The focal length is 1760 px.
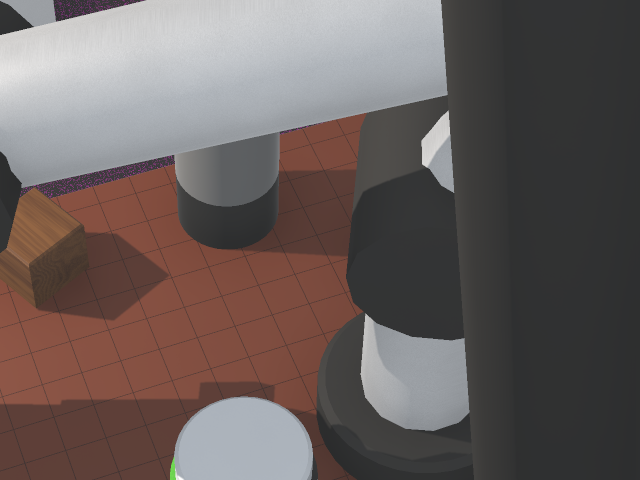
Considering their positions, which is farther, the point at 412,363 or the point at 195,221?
the point at 195,221

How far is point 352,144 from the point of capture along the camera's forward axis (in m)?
1.084

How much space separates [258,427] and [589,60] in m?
0.419

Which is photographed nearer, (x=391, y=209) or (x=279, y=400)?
(x=391, y=209)

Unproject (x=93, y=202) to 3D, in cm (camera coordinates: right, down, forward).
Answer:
(-13.5, -2.2, 105.0)

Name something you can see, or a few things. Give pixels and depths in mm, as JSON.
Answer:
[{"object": "cube", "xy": [42, 249], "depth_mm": 975}]

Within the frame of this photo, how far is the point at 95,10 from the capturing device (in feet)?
7.726

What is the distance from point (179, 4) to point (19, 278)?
0.325 m

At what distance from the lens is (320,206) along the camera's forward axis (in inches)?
41.44

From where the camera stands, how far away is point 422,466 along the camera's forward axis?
0.904 m

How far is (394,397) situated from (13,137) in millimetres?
276

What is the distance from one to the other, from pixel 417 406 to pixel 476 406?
33.8 cm

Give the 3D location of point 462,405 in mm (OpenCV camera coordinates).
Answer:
(74, 85, 908)

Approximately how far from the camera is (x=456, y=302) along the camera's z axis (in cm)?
80.3

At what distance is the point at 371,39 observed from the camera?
681 mm

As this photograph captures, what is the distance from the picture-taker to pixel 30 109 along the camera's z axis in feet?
2.330

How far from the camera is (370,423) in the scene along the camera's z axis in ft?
3.011

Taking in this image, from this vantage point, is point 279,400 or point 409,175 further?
point 279,400
